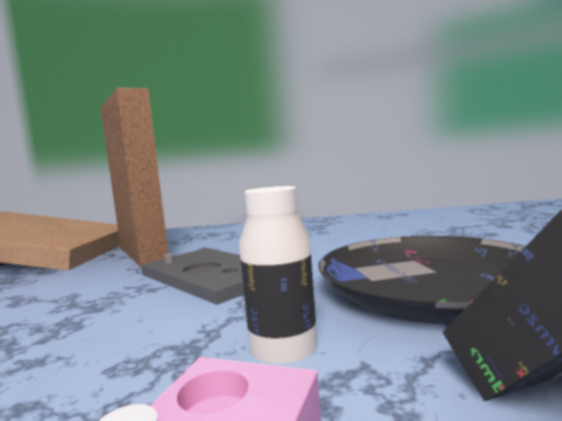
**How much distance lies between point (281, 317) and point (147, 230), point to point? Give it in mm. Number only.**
289

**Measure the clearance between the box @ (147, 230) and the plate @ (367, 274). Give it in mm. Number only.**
213

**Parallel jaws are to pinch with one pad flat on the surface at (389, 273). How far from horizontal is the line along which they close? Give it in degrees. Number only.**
90

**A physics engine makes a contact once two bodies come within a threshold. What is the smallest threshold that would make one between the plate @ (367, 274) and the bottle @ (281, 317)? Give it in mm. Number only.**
31

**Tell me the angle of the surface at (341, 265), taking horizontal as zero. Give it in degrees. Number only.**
43

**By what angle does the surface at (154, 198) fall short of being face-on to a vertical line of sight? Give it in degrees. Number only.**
90

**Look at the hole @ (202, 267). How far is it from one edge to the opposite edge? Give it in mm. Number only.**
39

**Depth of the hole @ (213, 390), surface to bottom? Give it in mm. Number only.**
11

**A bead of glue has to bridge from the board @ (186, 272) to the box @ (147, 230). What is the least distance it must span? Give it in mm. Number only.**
23

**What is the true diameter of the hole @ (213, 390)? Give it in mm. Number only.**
27

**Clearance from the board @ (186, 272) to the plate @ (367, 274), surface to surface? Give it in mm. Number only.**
40

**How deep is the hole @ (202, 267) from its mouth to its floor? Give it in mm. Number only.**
4

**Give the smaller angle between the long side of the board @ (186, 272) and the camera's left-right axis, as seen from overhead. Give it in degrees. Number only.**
47

